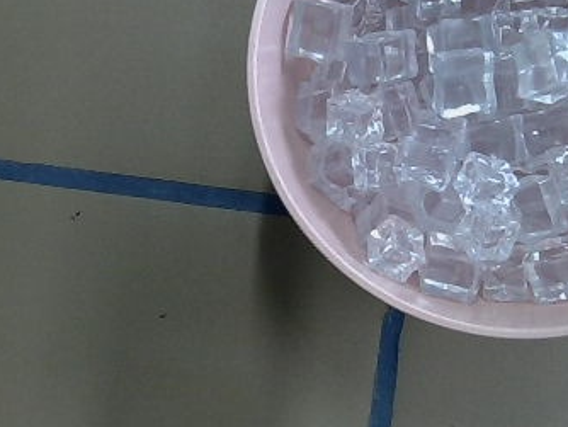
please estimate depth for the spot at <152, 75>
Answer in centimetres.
The depth of the spot at <152, 75> is 39.7 centimeters.
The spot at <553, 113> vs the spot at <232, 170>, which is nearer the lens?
In this photo, of the spot at <553, 113> and the spot at <232, 170>, the one closer to the camera is the spot at <553, 113>.
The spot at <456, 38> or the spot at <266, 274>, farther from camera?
Of the two, the spot at <456, 38> and the spot at <266, 274>, the farther is the spot at <266, 274>.
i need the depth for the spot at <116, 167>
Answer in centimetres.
Along the camera's viewing axis, the spot at <116, 167> is 39.3 centimeters out.
